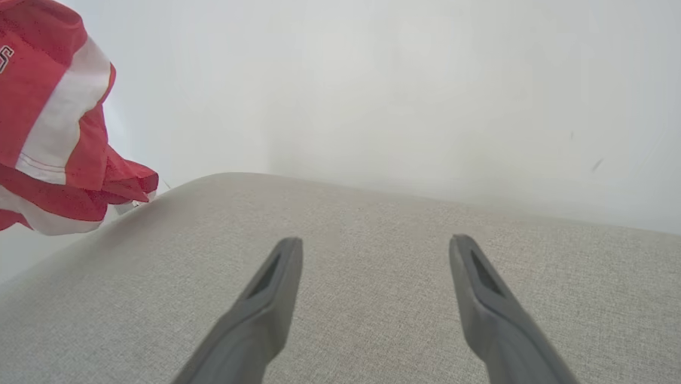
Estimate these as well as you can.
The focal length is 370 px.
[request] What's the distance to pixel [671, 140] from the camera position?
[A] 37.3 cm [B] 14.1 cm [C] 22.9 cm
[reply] A
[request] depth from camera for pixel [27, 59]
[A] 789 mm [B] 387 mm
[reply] B
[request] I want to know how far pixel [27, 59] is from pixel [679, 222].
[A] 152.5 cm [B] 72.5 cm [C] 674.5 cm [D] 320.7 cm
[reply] B
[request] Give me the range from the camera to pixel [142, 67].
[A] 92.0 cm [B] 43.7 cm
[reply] A
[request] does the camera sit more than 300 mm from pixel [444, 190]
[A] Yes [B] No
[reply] A
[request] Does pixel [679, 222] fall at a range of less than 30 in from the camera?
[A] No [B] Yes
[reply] B
